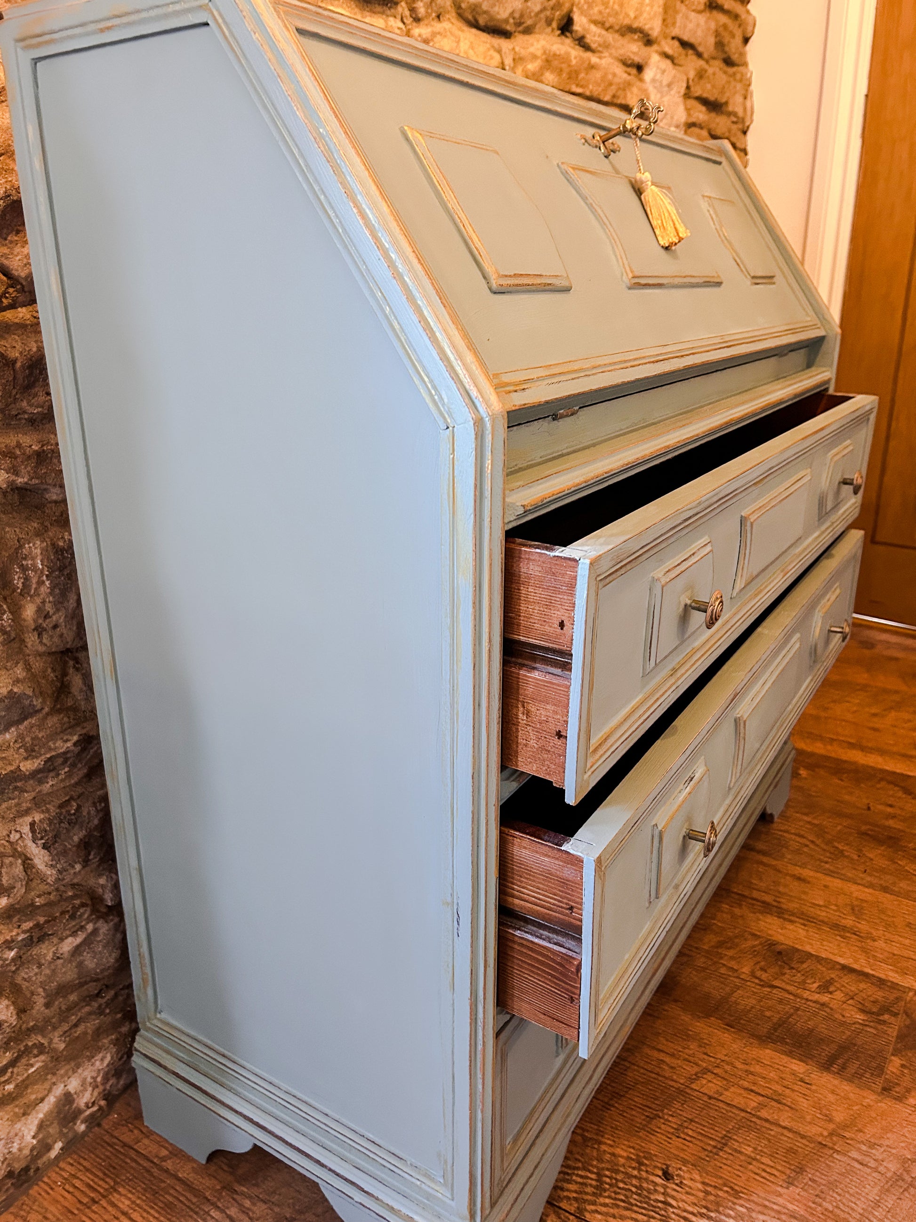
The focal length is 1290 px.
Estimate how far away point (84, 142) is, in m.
1.007
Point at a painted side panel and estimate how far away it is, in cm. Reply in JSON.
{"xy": [260, 592], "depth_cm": 103.7}
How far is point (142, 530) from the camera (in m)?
1.098
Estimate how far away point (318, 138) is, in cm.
88.3
